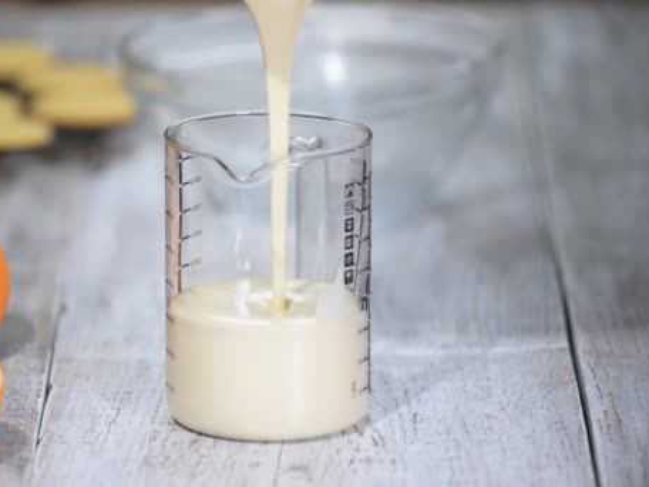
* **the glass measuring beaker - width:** 8 centimetres.
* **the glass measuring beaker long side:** 13 centimetres.
